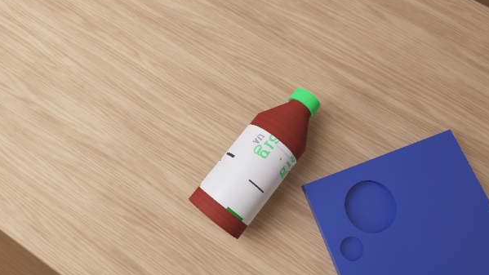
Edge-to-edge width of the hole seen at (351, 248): 23 mm
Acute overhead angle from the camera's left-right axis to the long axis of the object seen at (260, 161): 52°
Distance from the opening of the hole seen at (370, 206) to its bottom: 9 mm
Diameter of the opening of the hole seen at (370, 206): 52 mm
